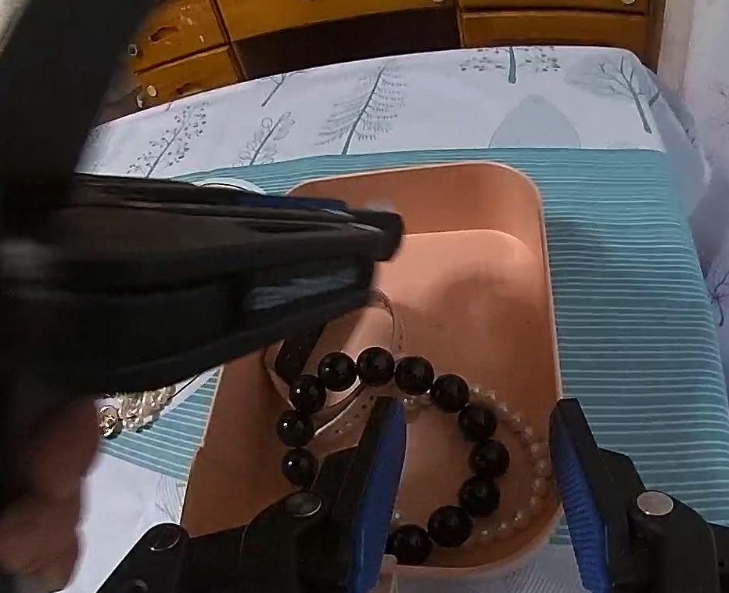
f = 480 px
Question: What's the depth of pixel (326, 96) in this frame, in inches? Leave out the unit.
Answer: 15.7

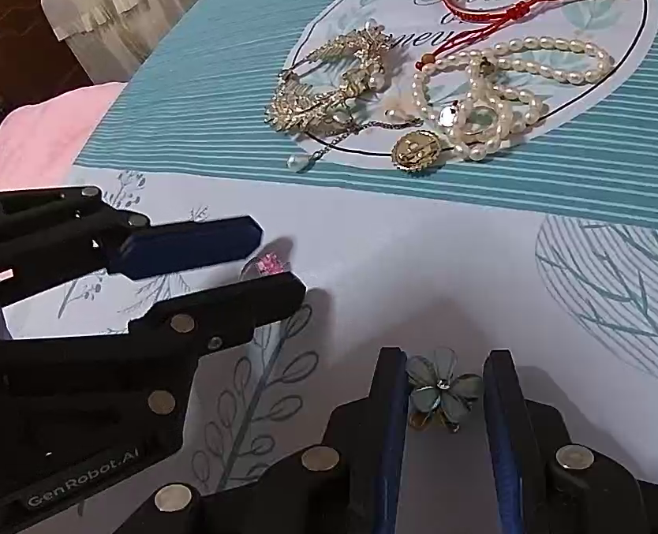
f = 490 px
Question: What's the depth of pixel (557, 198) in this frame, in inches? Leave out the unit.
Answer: 5.5

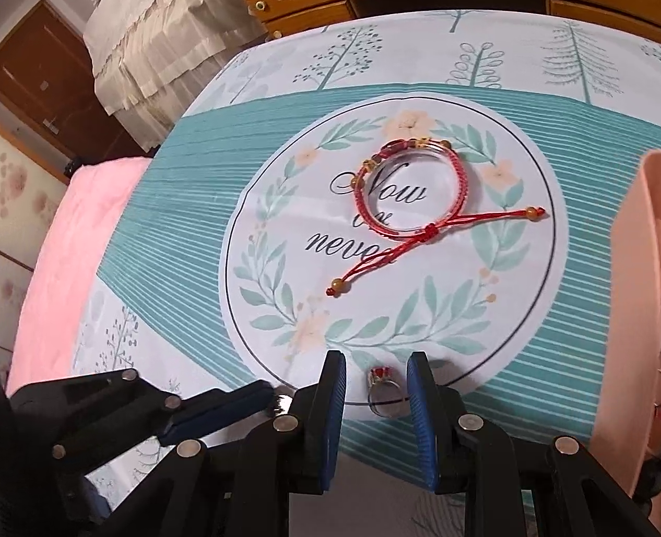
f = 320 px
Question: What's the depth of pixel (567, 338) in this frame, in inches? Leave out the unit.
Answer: 4.0

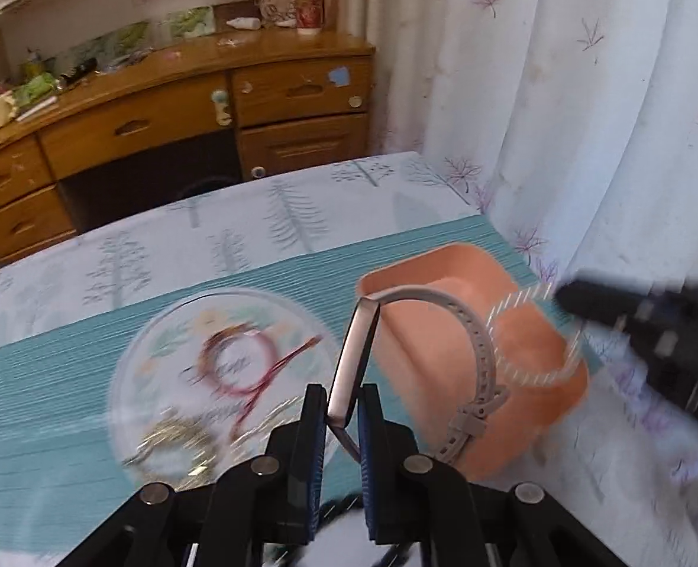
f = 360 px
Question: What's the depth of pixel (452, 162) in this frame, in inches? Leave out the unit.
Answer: 26.8

